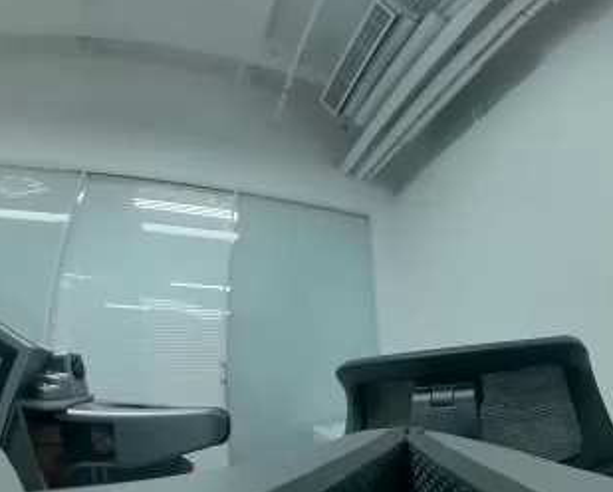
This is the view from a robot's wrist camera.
[INFO] the chair at (500,401) z distance from camera: 21 centimetres
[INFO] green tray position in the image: not visible
[INFO] range pixel (217,300) to pixel (252,149): 118 centimetres
